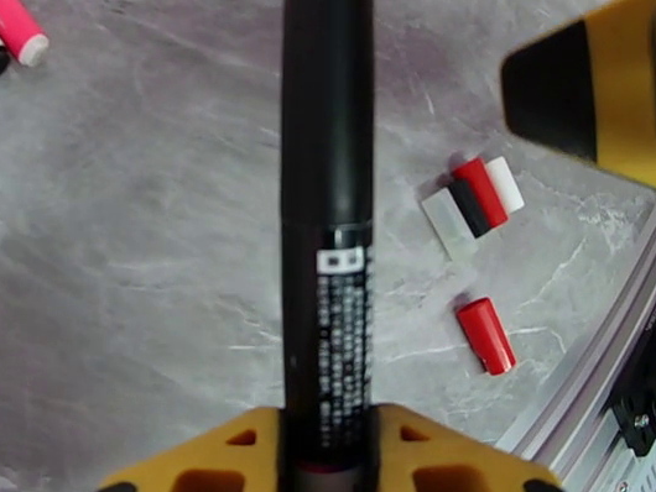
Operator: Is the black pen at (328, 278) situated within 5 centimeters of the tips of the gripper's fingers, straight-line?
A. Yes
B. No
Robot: A.
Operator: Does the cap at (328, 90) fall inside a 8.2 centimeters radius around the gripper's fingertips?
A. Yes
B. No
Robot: A.
